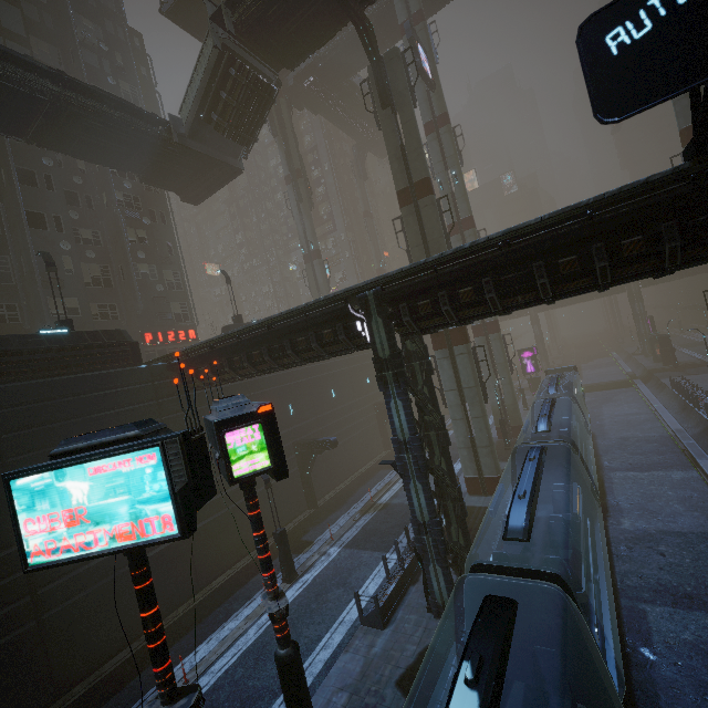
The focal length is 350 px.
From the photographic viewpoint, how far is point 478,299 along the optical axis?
420 inches

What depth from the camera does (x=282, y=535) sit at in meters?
17.1

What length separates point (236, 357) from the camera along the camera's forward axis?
16.3 metres

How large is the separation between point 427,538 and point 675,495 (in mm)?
15542

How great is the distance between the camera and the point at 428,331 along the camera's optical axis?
492 inches

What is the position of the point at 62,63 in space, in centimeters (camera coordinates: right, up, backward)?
(-2358, 2349, -2864)

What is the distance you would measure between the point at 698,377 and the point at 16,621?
52208mm

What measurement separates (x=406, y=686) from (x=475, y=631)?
726 centimetres

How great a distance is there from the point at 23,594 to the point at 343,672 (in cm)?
1191

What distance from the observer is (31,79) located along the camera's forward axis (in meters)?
17.1

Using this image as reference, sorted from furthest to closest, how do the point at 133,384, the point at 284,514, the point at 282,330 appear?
the point at 284,514 → the point at 133,384 → the point at 282,330

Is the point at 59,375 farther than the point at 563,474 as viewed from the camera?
Yes

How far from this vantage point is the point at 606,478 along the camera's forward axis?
22078 millimetres

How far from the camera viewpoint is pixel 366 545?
61.5ft

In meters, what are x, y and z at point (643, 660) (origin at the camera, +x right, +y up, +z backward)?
(8.75, -9.29, -10.71)

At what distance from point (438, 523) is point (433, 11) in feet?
150

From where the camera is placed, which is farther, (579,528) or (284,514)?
(284,514)

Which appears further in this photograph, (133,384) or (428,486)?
(133,384)

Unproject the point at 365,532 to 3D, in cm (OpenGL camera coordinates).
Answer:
(66, -1018, -2017)

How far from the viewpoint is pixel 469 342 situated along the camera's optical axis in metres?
20.8

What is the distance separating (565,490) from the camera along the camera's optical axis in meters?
11.7

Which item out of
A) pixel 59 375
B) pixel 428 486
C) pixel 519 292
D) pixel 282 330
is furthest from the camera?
pixel 59 375

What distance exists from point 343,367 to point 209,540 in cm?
1776
